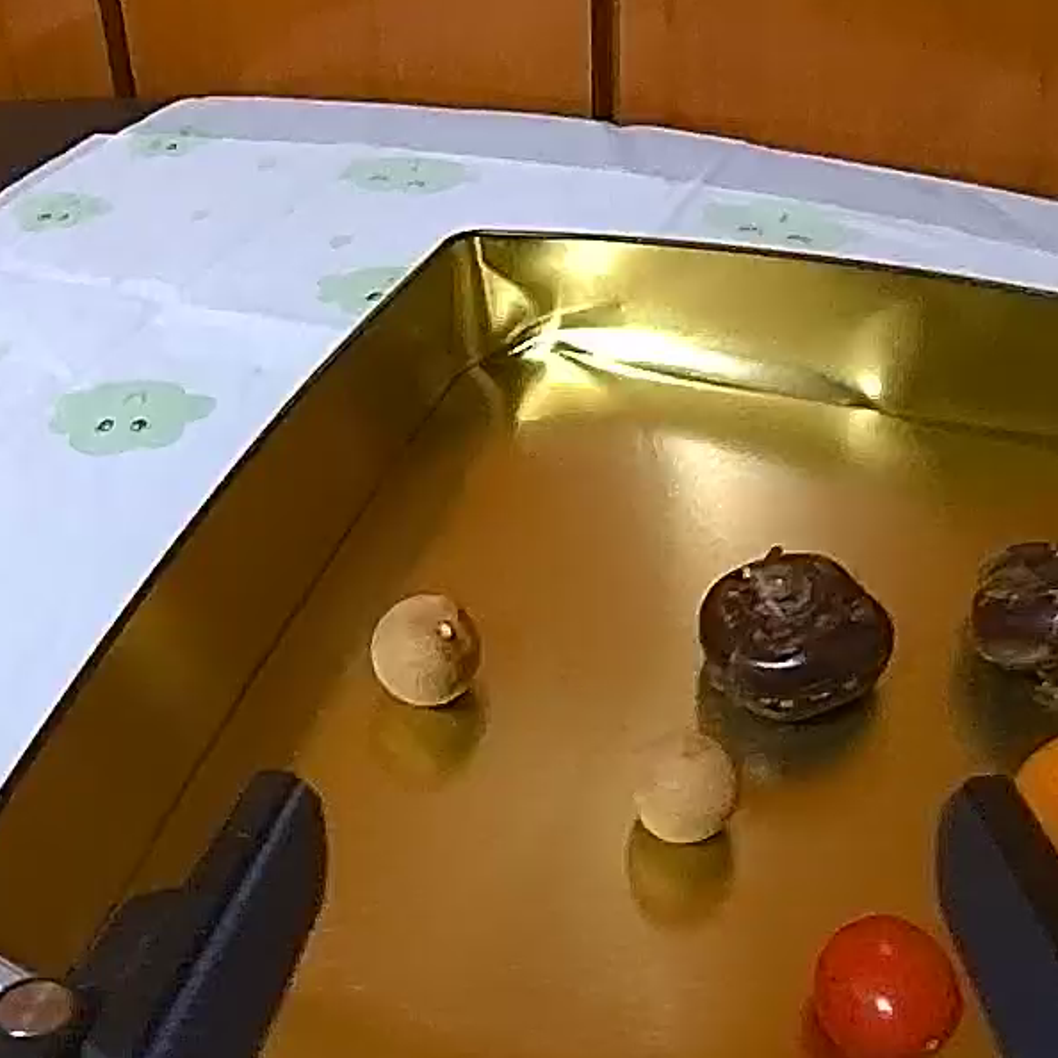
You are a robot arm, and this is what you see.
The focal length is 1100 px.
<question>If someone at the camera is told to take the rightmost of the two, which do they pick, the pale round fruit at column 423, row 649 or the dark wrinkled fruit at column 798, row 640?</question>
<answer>the dark wrinkled fruit</answer>
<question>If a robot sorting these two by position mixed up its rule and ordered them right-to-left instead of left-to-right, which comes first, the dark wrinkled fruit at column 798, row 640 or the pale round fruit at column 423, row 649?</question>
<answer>the dark wrinkled fruit</answer>
